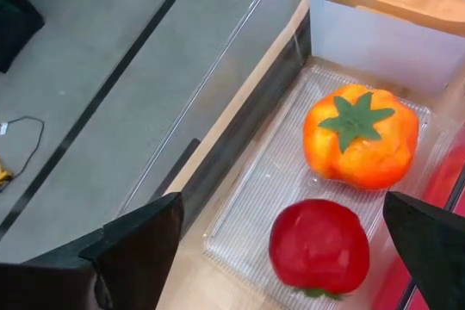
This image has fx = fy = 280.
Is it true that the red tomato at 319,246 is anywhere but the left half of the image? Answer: yes
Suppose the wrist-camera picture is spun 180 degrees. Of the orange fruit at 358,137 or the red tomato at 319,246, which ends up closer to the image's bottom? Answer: the orange fruit
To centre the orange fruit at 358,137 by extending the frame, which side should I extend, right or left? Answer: right
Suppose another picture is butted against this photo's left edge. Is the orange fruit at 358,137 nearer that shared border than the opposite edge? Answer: no
